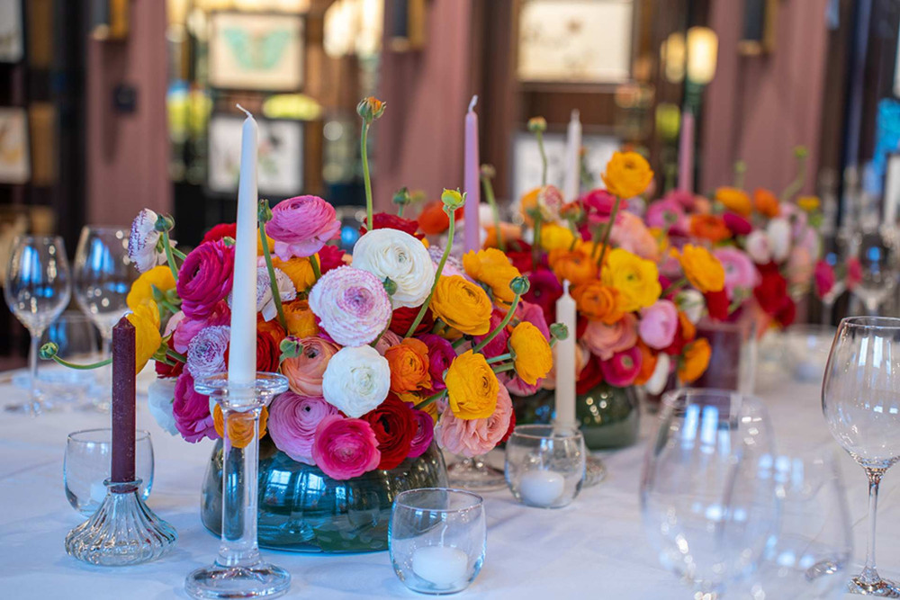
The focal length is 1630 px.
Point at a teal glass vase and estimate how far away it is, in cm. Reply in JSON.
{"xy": [321, 500], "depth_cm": 134.6}
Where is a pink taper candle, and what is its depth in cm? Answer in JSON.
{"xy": [472, 182], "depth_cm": 164.0}
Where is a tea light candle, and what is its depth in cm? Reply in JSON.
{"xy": [440, 564], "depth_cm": 126.5}
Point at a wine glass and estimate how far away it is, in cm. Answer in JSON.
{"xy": [103, 286], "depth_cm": 185.3}
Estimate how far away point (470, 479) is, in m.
1.588
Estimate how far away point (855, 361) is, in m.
1.320
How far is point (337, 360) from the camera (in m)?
1.301
